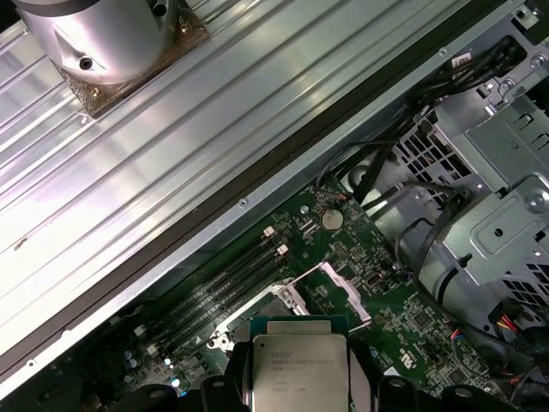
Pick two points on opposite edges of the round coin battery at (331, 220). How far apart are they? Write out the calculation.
Actual size ~ 2.1 cm
Edges: (321, 220), (343, 220)
Size in the image = 343 - 321 = 22 px
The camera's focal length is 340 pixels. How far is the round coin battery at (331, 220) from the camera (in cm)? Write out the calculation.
Distance from the camera = focal length * actual size / size in the image = 340 * 2.1 / 22 = 32.5 cm
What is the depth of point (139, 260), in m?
0.177
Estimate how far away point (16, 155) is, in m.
0.376
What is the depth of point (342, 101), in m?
0.183
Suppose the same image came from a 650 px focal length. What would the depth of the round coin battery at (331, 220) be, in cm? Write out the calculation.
Distance from the camera = focal length * actual size / size in the image = 650 * 2.1 / 22 = 62.0 cm
